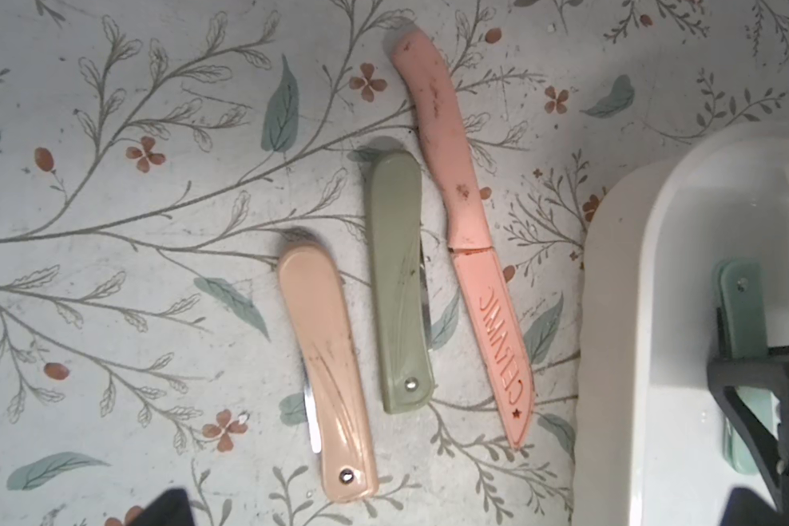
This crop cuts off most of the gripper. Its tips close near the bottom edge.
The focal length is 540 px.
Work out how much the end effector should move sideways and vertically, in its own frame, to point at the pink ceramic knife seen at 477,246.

1.0 cm right and 2.8 cm down

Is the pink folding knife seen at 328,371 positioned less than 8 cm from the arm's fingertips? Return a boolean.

False

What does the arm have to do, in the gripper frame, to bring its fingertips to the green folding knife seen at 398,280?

2.3 cm left, 3.4 cm down and 12.0 cm forward

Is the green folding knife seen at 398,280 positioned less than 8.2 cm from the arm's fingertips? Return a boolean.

False

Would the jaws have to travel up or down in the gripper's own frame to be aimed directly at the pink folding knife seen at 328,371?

Down

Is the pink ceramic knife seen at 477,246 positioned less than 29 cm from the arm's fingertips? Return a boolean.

True

